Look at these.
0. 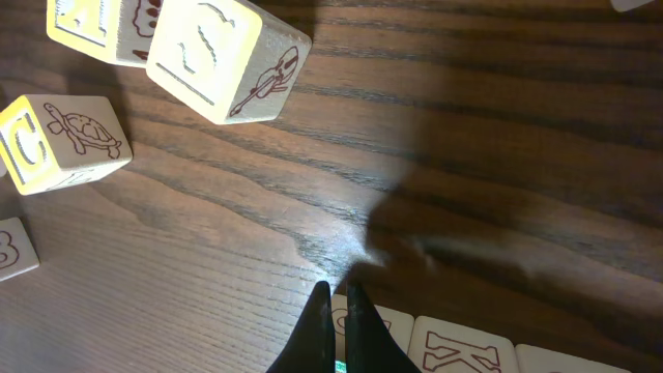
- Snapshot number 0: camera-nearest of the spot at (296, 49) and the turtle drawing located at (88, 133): The spot at (296, 49)
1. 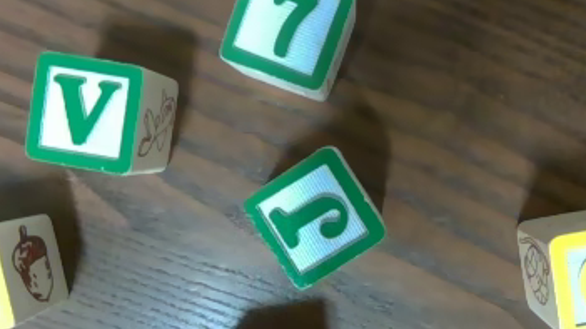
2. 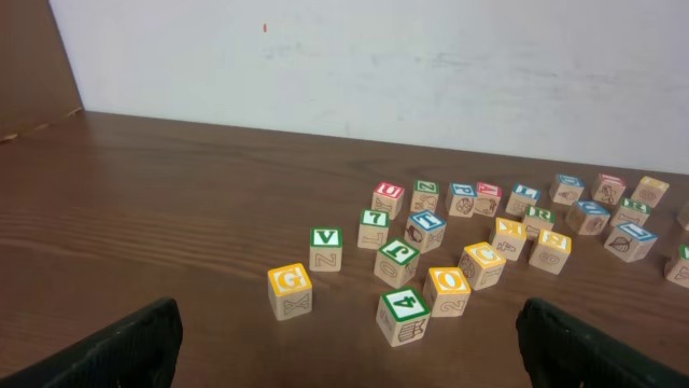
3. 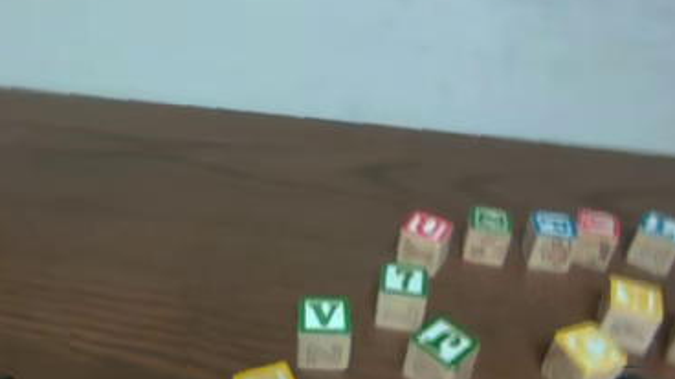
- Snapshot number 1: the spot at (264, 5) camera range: 149 millimeters
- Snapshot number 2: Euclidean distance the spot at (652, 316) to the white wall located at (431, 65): 419 millimeters
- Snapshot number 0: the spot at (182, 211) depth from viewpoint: 142 millimeters
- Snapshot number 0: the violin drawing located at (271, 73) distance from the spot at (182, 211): 78 millimeters
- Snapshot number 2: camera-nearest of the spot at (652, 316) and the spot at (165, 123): The spot at (652, 316)
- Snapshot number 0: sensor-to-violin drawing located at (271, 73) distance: 96 millimeters
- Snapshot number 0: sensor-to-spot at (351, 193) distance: 112 millimeters
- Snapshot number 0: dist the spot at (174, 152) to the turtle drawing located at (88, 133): 33 millimeters
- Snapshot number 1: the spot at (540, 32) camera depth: 170 millimeters
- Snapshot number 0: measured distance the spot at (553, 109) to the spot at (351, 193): 61 millimeters
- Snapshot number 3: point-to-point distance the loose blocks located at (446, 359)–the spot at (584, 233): 177 millimeters
